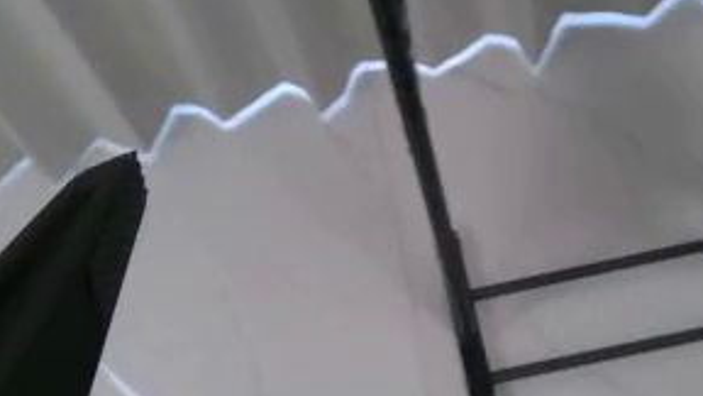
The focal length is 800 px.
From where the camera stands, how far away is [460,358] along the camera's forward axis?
1.179 metres

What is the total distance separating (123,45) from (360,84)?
42.8 centimetres

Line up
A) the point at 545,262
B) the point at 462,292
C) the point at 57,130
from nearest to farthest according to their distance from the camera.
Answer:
the point at 462,292, the point at 545,262, the point at 57,130

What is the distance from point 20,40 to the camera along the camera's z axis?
132.2 centimetres

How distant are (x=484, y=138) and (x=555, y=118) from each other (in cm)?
12.9

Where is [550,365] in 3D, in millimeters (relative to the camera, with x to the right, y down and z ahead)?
(292, 244, 1141)

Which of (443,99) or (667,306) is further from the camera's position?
(443,99)

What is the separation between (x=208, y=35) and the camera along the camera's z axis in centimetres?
140.3

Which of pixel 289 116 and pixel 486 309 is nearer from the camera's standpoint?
pixel 486 309

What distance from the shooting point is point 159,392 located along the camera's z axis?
4.064 feet

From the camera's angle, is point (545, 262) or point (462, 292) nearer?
point (462, 292)

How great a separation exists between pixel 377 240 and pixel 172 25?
1.677 ft

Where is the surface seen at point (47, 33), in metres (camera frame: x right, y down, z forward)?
(-0.494, -0.270, 1.309)

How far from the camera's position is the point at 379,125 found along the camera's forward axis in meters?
1.433

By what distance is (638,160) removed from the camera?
1.304 metres

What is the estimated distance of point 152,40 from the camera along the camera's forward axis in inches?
54.67

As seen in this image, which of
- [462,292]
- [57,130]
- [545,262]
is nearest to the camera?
[462,292]

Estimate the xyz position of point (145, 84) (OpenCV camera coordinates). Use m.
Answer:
(-0.372, -0.206, 1.453)

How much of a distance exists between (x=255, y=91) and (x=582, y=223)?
661mm

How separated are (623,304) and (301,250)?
20.56 inches

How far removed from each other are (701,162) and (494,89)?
381 millimetres

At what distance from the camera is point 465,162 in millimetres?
1369

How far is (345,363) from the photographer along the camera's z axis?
3.965ft
